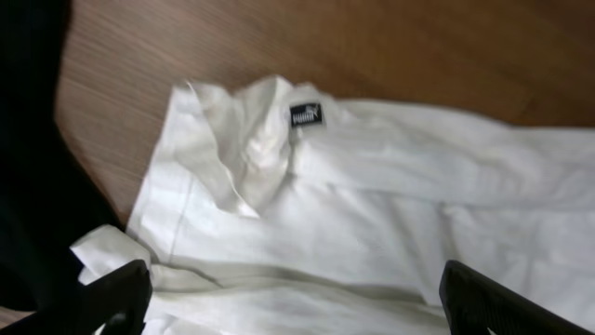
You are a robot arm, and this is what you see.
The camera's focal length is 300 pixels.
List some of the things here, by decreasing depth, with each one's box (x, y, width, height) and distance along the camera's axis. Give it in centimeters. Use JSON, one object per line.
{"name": "white shirt", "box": [73, 77, 522, 258], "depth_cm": 21.0}
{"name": "black cloth", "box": [0, 0, 120, 311], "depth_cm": 18.0}

